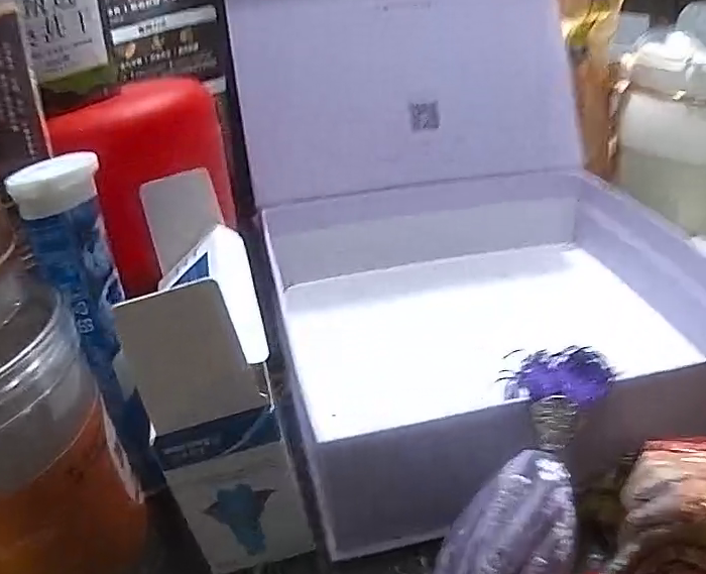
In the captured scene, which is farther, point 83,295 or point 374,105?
point 374,105

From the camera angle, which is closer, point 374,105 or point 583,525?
point 583,525

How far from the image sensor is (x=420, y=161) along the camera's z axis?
1.282 feet

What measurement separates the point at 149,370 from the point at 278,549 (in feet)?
0.298

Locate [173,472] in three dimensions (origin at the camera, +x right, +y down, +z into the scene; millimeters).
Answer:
(-58, 57, 185)

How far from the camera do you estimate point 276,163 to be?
0.377 metres

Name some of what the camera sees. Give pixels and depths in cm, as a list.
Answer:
- purple sachet (509, 548): 15.3 cm
- small blue-white carton (215, 448): 18.5 cm
- open lilac box (505, 337): 33.0 cm

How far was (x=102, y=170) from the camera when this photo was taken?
0.248m

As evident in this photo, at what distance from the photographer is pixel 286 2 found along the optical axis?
0.367 metres

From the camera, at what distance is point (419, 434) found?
0.195 m

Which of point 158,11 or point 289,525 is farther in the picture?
point 158,11

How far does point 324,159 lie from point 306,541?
240 mm

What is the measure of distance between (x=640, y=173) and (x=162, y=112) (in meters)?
0.319

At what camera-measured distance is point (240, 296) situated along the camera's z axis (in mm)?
215

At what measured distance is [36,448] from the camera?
165 millimetres

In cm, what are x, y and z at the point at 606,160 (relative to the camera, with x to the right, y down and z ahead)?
(18.2, -9.9, 42.3)

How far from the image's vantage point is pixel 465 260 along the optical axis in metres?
0.413

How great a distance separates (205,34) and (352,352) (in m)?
0.220
